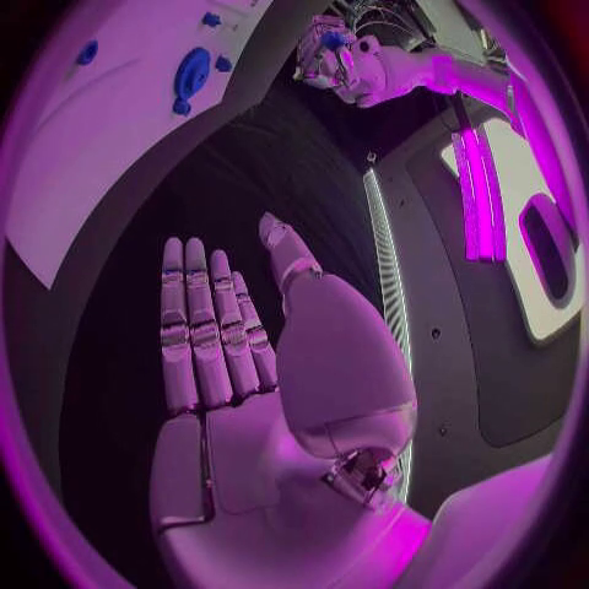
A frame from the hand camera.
[request] distance camera the spot at 408,196
Answer in a sentence.
[reply] The spot at 408,196 sits 5.4 ft from the camera.
[request] What's the distance to the spot at 401,168 from the camera position? Answer in a sentence.
[reply] From the viewpoint of this photo, the spot at 401,168 is 6.0 ft away.
[request] What distance is the spot at 293,179 from the camera at? Answer in a sentence.
[reply] The distance between the lens and the spot at 293,179 is 3.6 ft.
[request] 3 ft: is the spot at 417,169 farther than that from the camera?
[reply] Yep
[request] What is the true 3D distance from the spot at 408,196 to the spot at 417,169? Answer in a sentence.
[reply] From the spot at 408,196 to the spot at 417,169 it is 1.3 ft.
[request] Checking: how far is the spot at 423,182 from my camera right now? Answer in a sentence.
[reply] The spot at 423,182 sits 4.8 ft from the camera.
